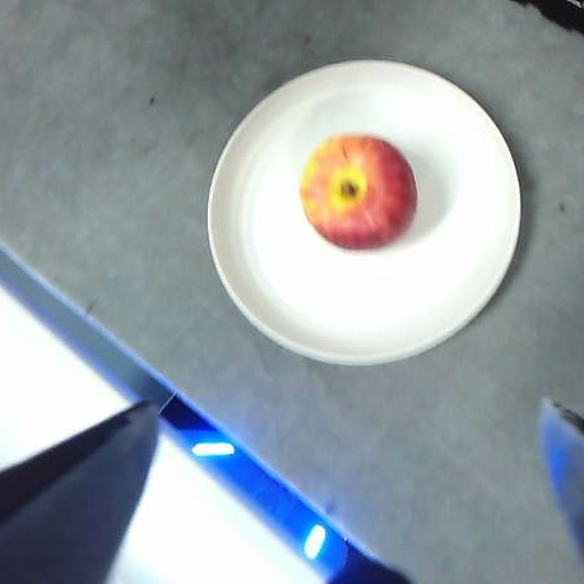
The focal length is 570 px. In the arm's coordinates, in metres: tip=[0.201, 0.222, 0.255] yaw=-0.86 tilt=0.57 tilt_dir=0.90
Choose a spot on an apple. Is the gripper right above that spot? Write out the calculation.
Apple: pixel (358, 190)
Spot straight below the gripper: (403, 414)
Gap right in the picture: about -0.022 m
Gap up in the picture: about 0.127 m
Picture right, in the arm's axes = (cos(yaw), sin(yaw)) = (cos(-0.86), sin(-0.86)) = (0.652, -0.758)
Picture up, in the arm's axes = (-sin(yaw), cos(yaw)) = (0.758, 0.652)
Move = gap right * picture right + gap up * picture up = -0.022 * (0.652, -0.758) + 0.127 * (0.758, 0.652) = (0.082, 0.099) m
Target = tip + move = (0.201, 0.222) + (0.082, 0.099) = (0.283, 0.321) m
Distance to move = sqrt(0.082^2 + 0.099^2) = 0.129 m
Lined up (within 0.02 m)? 0.129 >= 0.02, so no
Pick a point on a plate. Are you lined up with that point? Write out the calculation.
Plate: pixel (335, 305)
Spot straight below the gripper: (403, 414)
Gap right in the picture: about -0.043 m
Gap up in the picture: about 0.069 m
Picture right, in the arm's axes = (cos(yaw), sin(yaw)) = (cos(-0.86), sin(-0.86)) = (0.652, -0.758)
Picture up, in the arm's axes = (-sin(yaw), cos(yaw)) = (0.758, 0.652)
Move = gap right * picture right + gap up * picture up = -0.043 * (0.652, -0.758) + 0.069 * (0.758, 0.652) = (0.024, 0.078) m
Target = tip + move = (0.201, 0.222) + (0.024, 0.078) = (0.225, 0.300) m
Distance to move = sqrt(0.024^2 + 0.078^2) = 0.082 m
Lined up (within 0.02 m)? 0.082 >= 0.02, so no
